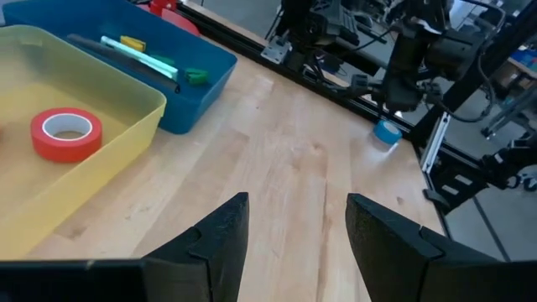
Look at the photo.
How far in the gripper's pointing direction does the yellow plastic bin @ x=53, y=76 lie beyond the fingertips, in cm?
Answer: 25.6 cm.
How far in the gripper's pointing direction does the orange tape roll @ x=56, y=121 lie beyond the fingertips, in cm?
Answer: 18.2 cm.
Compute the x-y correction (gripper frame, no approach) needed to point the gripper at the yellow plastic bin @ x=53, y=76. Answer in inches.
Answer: Left 11.3 in, up 1.2 in.
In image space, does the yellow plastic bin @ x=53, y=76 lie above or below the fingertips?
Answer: Above.
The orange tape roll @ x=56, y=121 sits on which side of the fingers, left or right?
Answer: Left.
